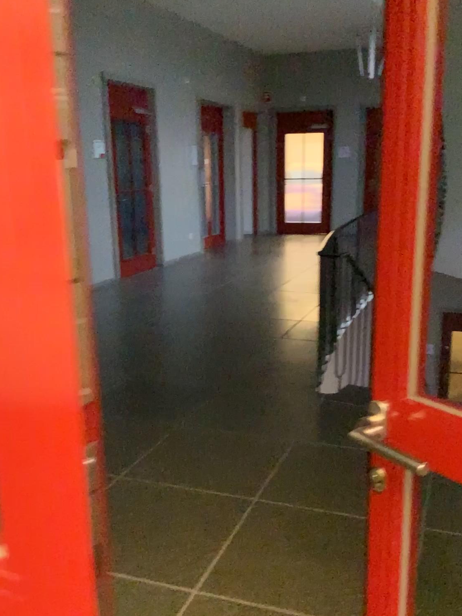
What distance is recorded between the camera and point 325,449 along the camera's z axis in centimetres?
343

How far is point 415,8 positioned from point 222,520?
2248 mm

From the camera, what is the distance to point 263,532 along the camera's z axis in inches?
103

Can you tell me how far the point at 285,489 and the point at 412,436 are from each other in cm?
211

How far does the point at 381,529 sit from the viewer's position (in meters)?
1.09

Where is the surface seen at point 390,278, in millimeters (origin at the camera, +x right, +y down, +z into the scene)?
(243, -45, 999)

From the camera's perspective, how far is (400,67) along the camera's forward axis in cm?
92

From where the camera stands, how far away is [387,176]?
0.97 meters

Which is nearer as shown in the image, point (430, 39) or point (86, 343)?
point (86, 343)

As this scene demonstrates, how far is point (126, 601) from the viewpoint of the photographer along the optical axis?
2172mm

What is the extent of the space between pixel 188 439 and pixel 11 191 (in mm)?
3154

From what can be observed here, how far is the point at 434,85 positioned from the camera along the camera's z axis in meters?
0.95

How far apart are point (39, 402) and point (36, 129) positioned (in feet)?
0.68

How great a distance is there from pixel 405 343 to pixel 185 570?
169cm

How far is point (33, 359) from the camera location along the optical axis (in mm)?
517

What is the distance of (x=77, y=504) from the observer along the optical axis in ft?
1.80

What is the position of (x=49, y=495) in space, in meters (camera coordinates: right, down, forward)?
(-0.15, 0.16, 0.55)

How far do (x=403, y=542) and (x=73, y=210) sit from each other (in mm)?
842

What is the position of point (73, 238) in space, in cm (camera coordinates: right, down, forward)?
(-13, -6, 54)
